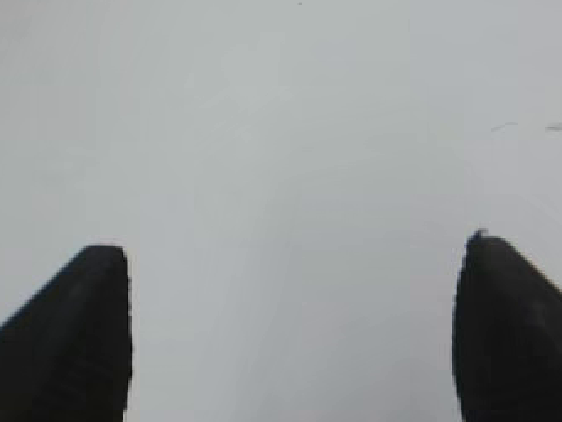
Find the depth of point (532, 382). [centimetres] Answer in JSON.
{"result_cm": 9.3}
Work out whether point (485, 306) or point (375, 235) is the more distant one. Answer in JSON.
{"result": "point (375, 235)"}
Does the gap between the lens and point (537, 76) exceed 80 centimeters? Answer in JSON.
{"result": false}
